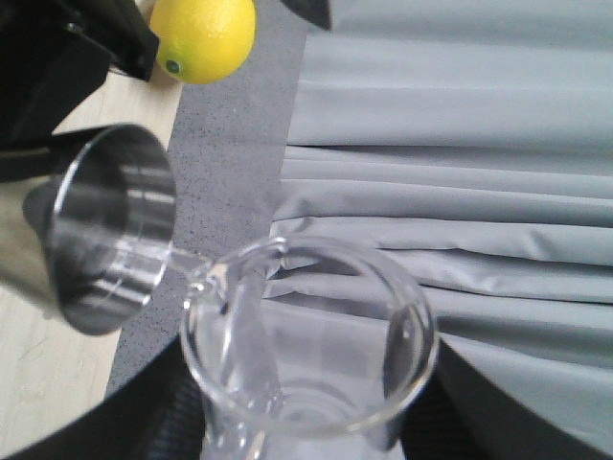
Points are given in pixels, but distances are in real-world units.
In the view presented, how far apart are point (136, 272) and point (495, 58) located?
73.0cm

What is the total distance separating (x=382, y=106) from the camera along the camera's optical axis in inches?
27.07

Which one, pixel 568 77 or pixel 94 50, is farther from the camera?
pixel 568 77

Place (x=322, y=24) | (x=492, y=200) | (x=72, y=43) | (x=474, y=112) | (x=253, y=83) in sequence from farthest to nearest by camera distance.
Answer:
1. (x=474, y=112)
2. (x=492, y=200)
3. (x=253, y=83)
4. (x=322, y=24)
5. (x=72, y=43)

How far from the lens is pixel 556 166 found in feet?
2.091

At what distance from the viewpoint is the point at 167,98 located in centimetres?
33.9

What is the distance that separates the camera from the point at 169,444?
2.92 inches

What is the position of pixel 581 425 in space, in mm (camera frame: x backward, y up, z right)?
(-560, -244, 323)

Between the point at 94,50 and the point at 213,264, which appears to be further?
the point at 94,50

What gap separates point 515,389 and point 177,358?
0.574 meters

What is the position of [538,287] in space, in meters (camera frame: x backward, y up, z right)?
(-0.569, -0.082, 0.275)

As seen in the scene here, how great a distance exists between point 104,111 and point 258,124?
0.308 m

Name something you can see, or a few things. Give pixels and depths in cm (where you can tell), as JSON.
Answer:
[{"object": "clear glass beaker", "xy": [306, 335]}, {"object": "yellow lemon", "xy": [203, 35], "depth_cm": 28.0}]

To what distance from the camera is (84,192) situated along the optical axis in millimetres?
104

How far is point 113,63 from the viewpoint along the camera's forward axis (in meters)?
0.175

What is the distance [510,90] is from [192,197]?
0.470 meters

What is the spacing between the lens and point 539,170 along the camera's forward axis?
62.5 cm

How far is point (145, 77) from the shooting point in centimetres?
18.7
